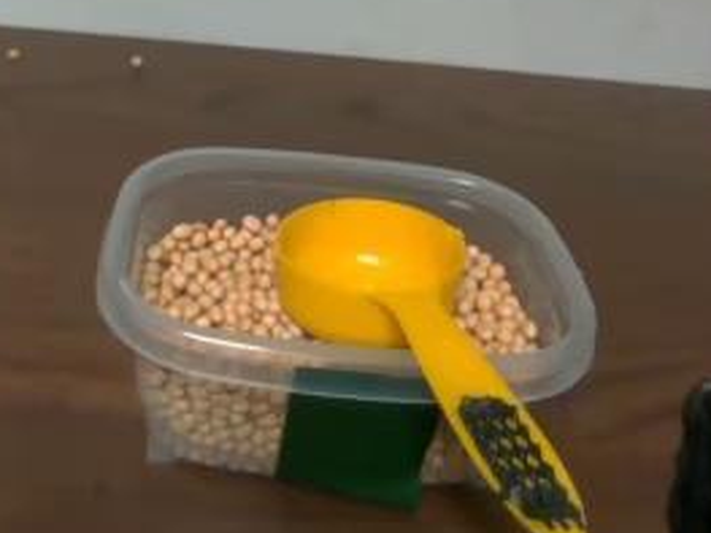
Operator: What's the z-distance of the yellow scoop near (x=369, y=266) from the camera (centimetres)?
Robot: 31.6cm
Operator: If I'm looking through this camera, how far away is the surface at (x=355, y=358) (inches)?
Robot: 10.2in
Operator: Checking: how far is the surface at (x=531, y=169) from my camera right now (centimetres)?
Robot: 52.9cm
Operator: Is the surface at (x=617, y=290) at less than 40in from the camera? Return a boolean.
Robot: true
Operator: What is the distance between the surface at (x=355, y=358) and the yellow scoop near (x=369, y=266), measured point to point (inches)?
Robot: 2.4in
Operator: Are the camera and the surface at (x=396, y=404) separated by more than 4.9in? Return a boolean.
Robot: true
